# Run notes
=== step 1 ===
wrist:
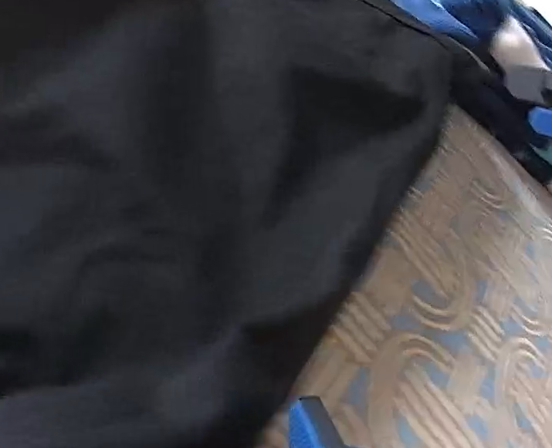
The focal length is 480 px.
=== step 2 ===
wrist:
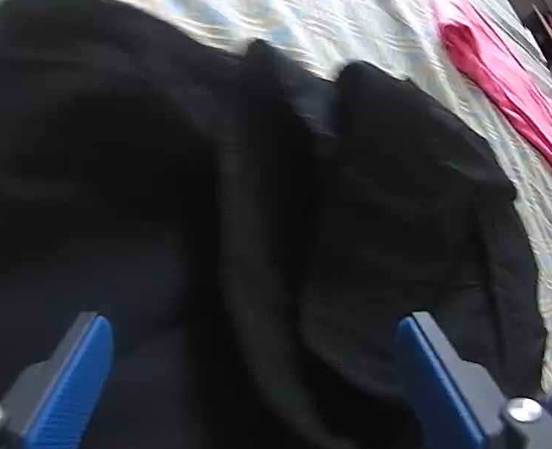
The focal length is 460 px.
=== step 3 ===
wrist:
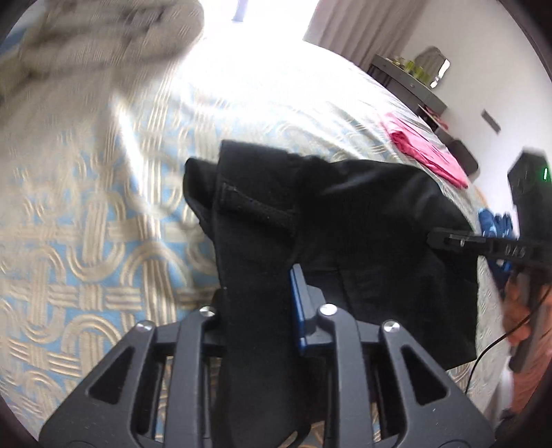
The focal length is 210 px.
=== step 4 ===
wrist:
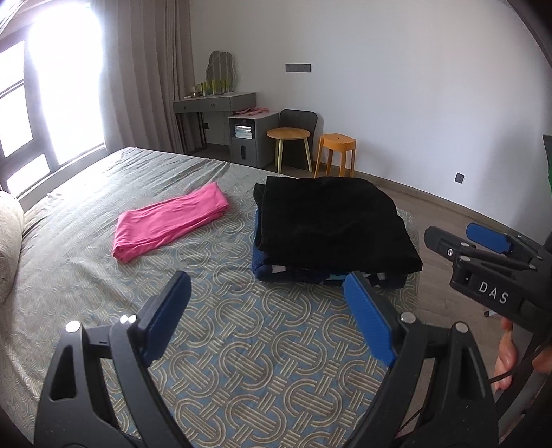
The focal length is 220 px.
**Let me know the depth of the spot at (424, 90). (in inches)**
47.3 inches

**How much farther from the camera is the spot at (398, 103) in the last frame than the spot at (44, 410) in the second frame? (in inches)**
51.8 inches

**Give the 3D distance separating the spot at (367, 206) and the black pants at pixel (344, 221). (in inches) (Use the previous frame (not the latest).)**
1.1 inches

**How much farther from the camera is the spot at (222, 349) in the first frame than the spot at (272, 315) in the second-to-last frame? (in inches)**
1.3 inches

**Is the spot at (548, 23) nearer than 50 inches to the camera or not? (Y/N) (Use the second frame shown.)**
N

